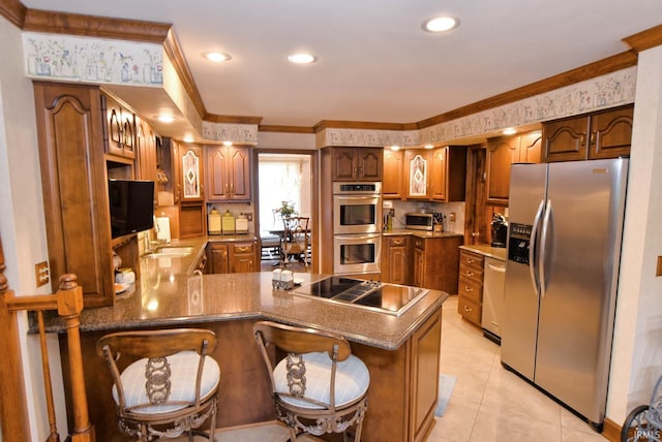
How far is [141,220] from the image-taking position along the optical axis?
2.60m

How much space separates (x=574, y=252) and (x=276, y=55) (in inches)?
96.8

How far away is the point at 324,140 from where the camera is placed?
4.95 meters

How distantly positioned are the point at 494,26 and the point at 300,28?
106cm

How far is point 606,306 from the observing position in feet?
7.52

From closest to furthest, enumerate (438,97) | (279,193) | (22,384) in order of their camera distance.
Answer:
(22,384), (438,97), (279,193)

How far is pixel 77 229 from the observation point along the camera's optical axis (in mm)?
1994

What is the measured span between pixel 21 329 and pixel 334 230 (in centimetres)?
369

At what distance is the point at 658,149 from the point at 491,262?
1833 millimetres

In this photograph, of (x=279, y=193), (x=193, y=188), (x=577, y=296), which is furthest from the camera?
(x=279, y=193)

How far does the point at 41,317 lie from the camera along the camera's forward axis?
1.65 meters

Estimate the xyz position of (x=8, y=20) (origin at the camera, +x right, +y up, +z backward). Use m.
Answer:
(-1.50, 0.94, -1.65)

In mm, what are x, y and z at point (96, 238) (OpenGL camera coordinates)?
(-1346, -98, -2035)

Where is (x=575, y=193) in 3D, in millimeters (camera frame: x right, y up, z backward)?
(1692, 190, -2451)

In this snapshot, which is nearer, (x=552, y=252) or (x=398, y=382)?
(x=398, y=382)

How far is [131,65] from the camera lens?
1.93 meters

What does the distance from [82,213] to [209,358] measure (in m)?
1.09

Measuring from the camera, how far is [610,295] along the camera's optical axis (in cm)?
229

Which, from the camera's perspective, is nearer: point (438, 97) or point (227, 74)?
point (227, 74)

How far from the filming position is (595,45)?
7.21 ft

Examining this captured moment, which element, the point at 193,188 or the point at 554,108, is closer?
the point at 554,108

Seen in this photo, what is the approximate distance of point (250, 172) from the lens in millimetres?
4910

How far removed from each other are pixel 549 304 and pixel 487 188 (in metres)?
1.75
